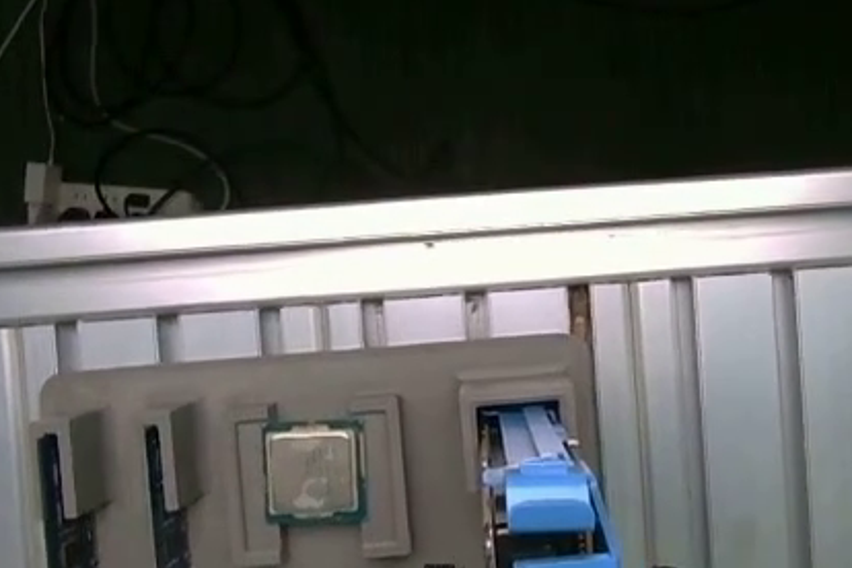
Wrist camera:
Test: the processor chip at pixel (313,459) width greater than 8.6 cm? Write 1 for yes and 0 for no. 0
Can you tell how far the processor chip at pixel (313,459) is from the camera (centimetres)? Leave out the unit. 29.3
